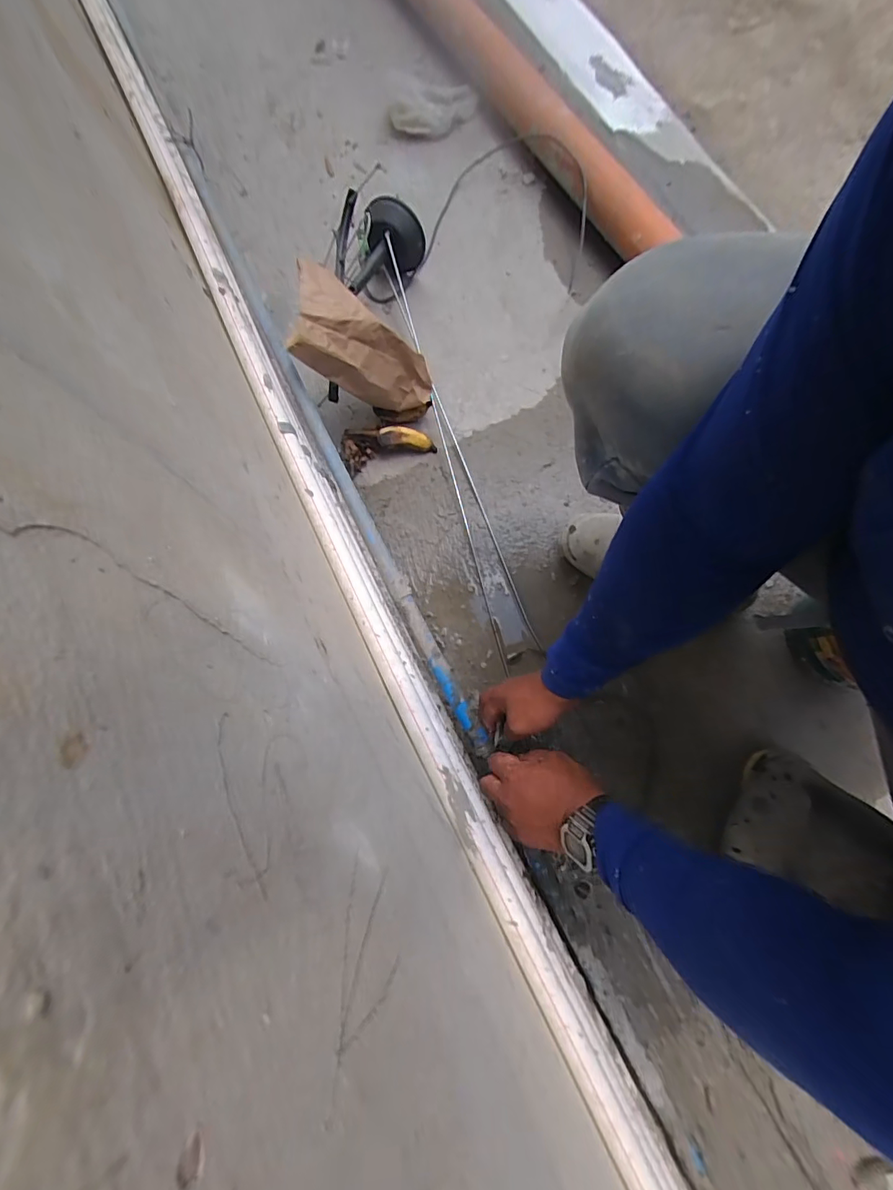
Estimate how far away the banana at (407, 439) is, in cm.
78.8
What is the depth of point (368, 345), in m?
0.647
